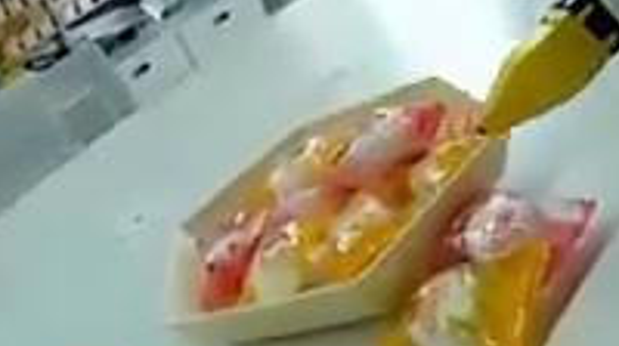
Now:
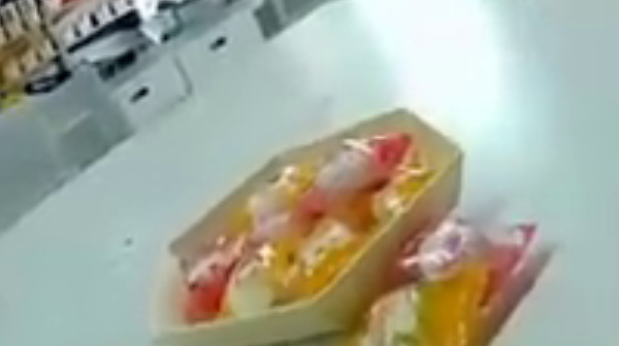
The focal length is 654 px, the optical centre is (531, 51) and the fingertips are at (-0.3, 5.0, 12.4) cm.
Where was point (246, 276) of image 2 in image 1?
[272, 256]
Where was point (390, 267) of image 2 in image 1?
[437, 245]
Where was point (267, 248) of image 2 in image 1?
[294, 226]
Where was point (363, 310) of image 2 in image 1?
[408, 293]
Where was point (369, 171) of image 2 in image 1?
[406, 142]
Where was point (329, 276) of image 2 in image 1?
[369, 255]
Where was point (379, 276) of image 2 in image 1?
[425, 255]
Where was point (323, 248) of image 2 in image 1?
[358, 225]
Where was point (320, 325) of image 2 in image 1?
[358, 310]
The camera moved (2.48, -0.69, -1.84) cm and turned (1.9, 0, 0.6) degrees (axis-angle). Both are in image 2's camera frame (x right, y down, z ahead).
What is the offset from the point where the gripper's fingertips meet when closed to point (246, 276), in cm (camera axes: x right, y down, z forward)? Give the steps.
In image 1: (272, 256)
Lens distortion: too large to triangulate
Depth ≈ 30.2 cm
Right of the camera ≈ -14.8 cm
Down from the camera ≈ 11.7 cm
Offset = (right, down, depth) − fingertips = (-14.8, 11.7, 30.2) − (-0.3, 5.0, 12.4) = (-14.5, 6.7, 17.8) cm
Is that point where the fingertips would close? no
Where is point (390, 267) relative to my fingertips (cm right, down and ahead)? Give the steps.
In image 1: (437, 245)
Lens distortion: too large to triangulate
Depth ≈ 28.2 cm
Right of the camera ≈ -6.4 cm
Down from the camera ≈ 9.9 cm
Offset = (right, down, depth) − fingertips = (-6.4, 9.9, 28.2) − (-0.3, 5.0, 12.4) = (-6.1, 4.9, 15.8) cm
Is that point where the fingertips would close? no
